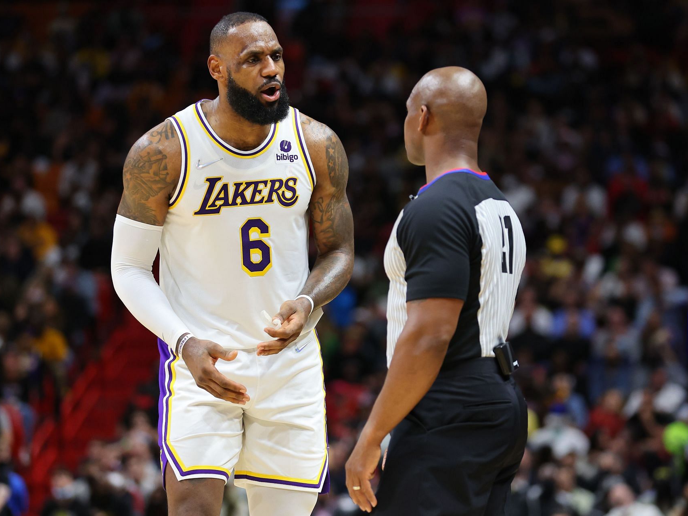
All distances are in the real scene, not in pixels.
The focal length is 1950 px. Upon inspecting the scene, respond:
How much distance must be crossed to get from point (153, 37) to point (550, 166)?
36.2 feet

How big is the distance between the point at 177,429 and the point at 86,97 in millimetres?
29351

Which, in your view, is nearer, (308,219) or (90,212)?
(308,219)

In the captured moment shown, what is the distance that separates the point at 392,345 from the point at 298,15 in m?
32.4

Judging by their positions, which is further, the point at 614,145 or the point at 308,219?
the point at 614,145

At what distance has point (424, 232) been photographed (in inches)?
282

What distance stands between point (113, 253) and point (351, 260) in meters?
1.24

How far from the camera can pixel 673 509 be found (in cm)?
2088

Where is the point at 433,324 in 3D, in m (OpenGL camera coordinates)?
(0.32, -0.24, -7.02)

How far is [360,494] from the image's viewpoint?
23.8 ft

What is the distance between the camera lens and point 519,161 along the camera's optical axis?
3276 centimetres

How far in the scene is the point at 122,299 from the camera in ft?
29.2

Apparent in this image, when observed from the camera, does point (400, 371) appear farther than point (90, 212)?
No

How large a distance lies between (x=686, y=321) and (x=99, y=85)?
51.9ft

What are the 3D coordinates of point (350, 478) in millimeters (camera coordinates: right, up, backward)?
(25, -819, -7246)

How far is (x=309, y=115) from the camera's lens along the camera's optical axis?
35999mm

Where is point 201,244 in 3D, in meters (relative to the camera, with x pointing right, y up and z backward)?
(-0.65, 0.06, -8.87)

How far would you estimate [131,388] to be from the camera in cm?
3007

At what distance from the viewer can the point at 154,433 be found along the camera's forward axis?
24.5 meters

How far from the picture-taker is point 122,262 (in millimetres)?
8967

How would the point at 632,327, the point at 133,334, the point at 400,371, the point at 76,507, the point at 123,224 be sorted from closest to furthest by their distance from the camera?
1. the point at 400,371
2. the point at 123,224
3. the point at 76,507
4. the point at 632,327
5. the point at 133,334

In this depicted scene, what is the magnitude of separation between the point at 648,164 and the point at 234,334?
25216 millimetres

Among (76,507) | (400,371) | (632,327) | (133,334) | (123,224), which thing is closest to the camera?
(400,371)
